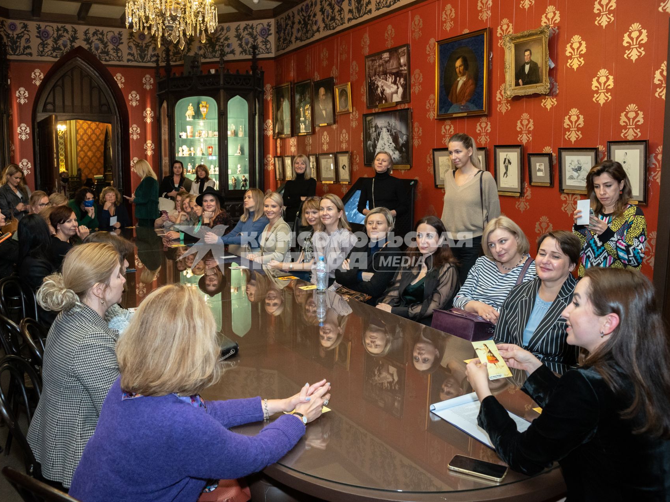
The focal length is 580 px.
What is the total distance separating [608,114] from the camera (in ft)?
14.7

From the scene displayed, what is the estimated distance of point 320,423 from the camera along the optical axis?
72.3 inches

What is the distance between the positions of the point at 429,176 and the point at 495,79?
134 centimetres

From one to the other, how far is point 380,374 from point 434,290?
1.55 meters

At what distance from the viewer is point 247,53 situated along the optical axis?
9875mm

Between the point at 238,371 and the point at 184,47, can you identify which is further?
the point at 184,47

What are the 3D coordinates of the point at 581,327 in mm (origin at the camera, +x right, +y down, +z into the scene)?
(691, 216, 1649)

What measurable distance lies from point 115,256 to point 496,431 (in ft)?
5.15

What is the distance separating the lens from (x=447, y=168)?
614 centimetres

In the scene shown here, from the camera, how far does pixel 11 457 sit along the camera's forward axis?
10.8 feet

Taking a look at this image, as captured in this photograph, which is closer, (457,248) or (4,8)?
(457,248)

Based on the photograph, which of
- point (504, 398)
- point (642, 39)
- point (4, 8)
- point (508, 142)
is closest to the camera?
point (504, 398)

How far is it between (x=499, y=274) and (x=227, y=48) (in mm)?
7887

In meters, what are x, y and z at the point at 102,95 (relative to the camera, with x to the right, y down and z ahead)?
(-4.20, -2.81, 10.39)

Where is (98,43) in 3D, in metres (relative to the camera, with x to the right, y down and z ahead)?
(-4.17, -3.66, 10.16)

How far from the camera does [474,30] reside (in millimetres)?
5661

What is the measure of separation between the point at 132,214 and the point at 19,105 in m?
2.62

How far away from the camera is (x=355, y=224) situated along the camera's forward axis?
6.74 meters

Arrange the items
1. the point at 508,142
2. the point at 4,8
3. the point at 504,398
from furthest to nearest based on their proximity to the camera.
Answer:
1. the point at 4,8
2. the point at 508,142
3. the point at 504,398

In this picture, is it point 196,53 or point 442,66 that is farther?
point 196,53

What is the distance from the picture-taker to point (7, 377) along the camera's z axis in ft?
14.8

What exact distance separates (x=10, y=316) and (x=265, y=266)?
83.1 inches

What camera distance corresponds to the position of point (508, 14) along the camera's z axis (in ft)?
17.3
